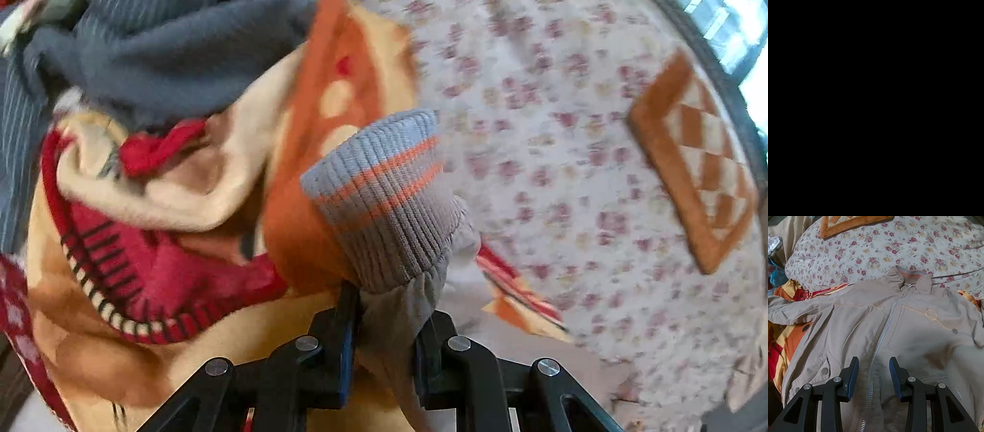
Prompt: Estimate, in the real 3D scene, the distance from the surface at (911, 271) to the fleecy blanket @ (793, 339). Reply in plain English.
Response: Close to 46 cm.

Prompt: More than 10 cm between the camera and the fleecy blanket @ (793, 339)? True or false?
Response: True.

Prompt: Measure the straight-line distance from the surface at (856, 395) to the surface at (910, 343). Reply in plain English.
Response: About 11 cm apart.

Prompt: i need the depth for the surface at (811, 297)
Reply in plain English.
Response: The depth is 47 cm.

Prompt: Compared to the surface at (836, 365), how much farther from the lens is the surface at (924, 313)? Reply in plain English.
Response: Looks like 5 cm.

